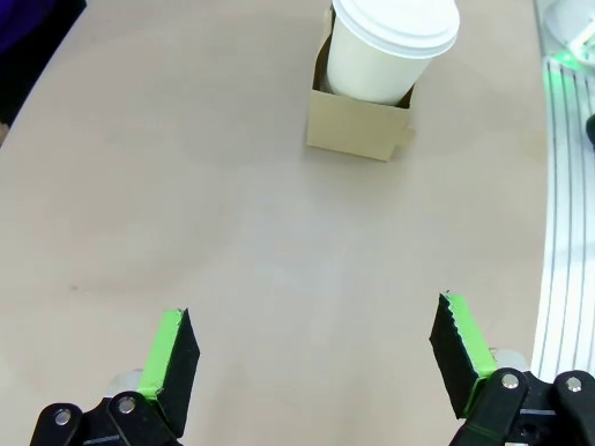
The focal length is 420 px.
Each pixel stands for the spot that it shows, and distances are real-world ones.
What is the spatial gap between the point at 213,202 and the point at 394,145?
6.91 inches

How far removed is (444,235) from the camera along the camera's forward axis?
380mm

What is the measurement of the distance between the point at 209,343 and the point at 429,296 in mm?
197

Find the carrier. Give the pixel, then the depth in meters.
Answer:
(362, 120), 0.349 meters

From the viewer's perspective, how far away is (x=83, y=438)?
8.5 cm

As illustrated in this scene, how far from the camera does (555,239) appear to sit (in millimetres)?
539

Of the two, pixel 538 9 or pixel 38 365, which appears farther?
pixel 538 9

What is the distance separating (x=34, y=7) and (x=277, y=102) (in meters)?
0.411

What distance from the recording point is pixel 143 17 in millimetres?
462

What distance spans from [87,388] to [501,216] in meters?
0.428

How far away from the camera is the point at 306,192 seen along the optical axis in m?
0.390

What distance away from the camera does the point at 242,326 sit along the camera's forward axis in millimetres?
349

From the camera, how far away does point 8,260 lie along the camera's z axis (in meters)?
0.359

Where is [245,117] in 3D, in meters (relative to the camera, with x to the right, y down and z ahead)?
(-0.053, -0.107, 0.415)

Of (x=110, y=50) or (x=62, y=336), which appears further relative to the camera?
(x=110, y=50)

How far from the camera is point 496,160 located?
409 millimetres

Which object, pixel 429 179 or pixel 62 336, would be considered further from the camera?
pixel 429 179

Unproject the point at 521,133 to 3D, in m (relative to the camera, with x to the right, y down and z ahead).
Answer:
(0.254, -0.100, 0.422)
